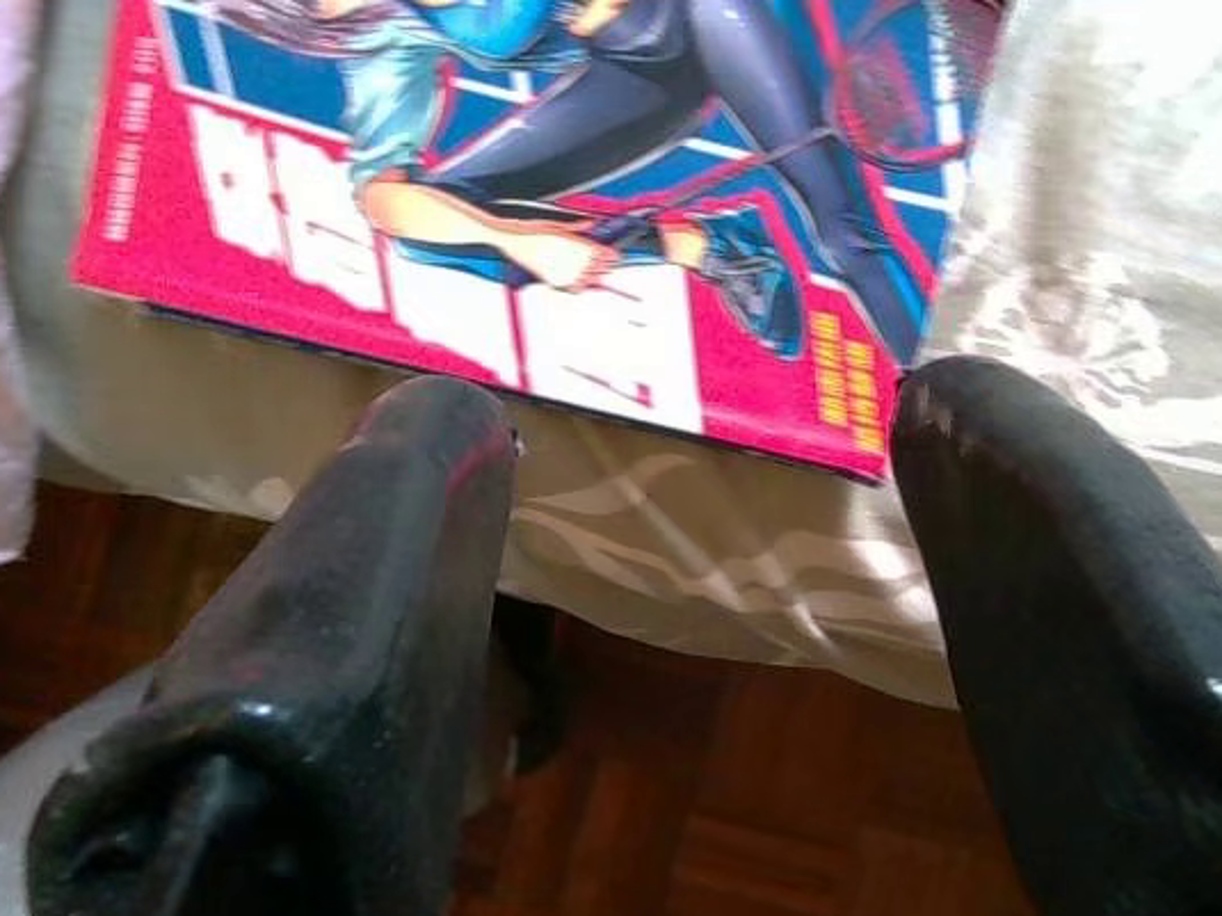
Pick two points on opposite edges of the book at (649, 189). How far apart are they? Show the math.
True span ~ 21.2 cm
Opposite edges: (105, 90), (945, 243)
Span in the image = sqrt((945 - 105)**2 + (243 - 90)**2) = 854 px
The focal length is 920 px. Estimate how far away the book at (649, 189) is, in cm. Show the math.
Distance from the camera = focal length * true span / span in the image = 920 * 21.2 / 854 = 22.8 cm
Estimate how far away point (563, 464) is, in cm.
25.9
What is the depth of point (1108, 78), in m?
0.256
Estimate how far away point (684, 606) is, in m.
0.293
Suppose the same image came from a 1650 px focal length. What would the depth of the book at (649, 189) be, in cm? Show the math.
Distance from the camera = focal length * true span / span in the image = 1650 * 21.2 / 854 = 41.0 cm
